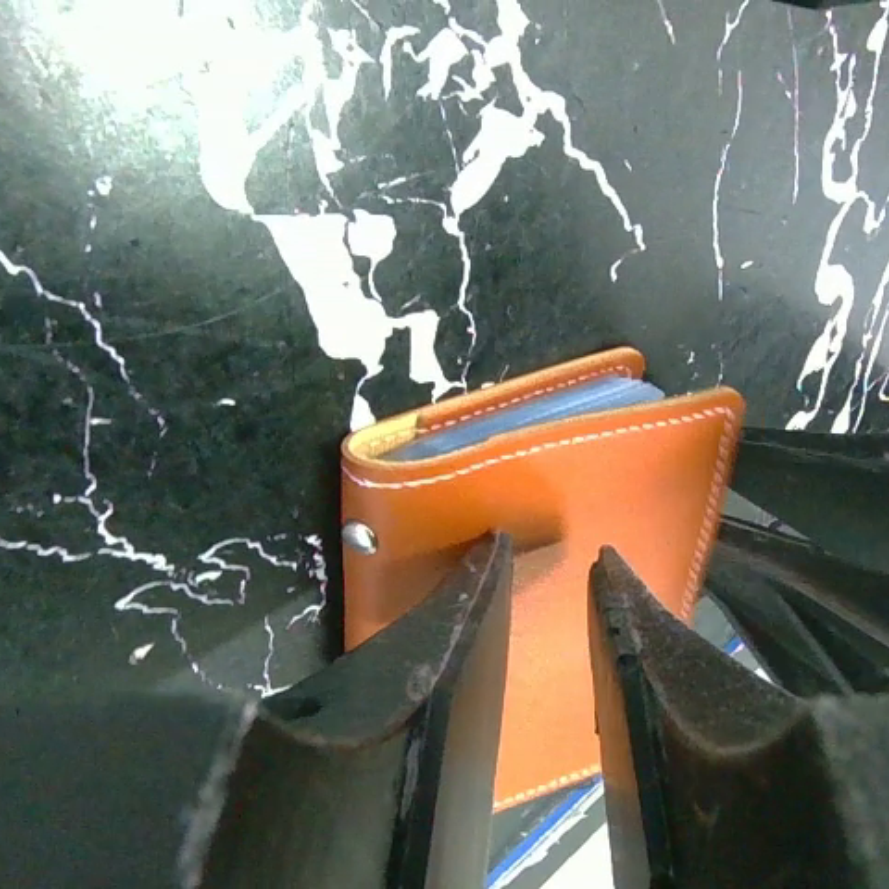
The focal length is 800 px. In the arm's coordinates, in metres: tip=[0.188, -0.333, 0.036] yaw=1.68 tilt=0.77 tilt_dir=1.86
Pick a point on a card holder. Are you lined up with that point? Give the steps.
Card holder: at (599, 480)
Spot straight below the gripper: (526, 535)
Offset right in the picture: about 0.016 m
Offset up in the picture: about 0.006 m
Picture right, in the arm's axes = (cos(yaw), sin(yaw)) = (cos(1.68), sin(1.68)) = (-0.109, 0.994)
Picture up, in the arm's axes = (-sin(yaw), cos(yaw)) = (-0.994, -0.109)
Move = offset right * picture right + offset up * picture up = 0.016 * (-0.109, 0.994) + 0.006 * (-0.994, -0.109) = (-0.008, 0.015) m
New position = tip + move = (0.188, -0.333) + (-0.008, 0.015) = (0.180, -0.318) m
Distance to move = sqrt((-0.008)^2 + 0.015^2) = 0.017 m
Lined up (within 0.02 m)? 0.017 < 0.02, so yes
